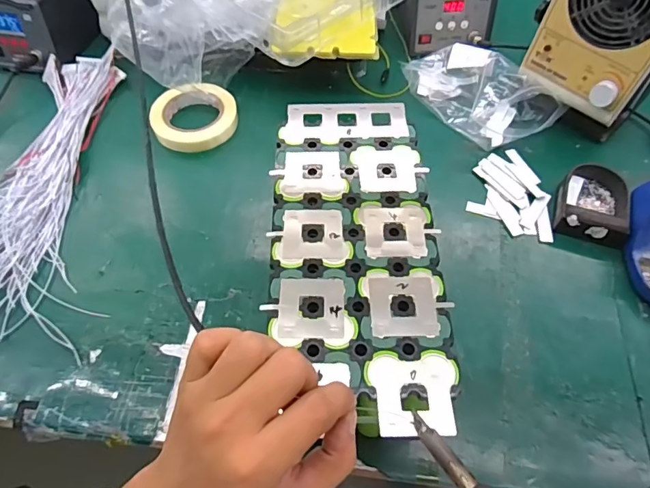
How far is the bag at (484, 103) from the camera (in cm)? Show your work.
Opposite edges: (402, 65), (565, 110)
Real size ≈ 24.0 cm
Size in pixels = √((565 - 402)² + (110 - 65)²) = 169 px
Focal length ≈ 470 px
Distance = focal length · real size / size in pixels = 470 · 24.0 / 169 = 66.7 cm
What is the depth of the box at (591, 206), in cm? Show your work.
Opposite edges: (592, 164), (592, 242)
Real size ≈ 9.5 cm
Size in pixels = 242 - 164 = 78 px
Distance = focal length · real size / size in pixels = 470 · 9.5 / 78 = 57.2 cm
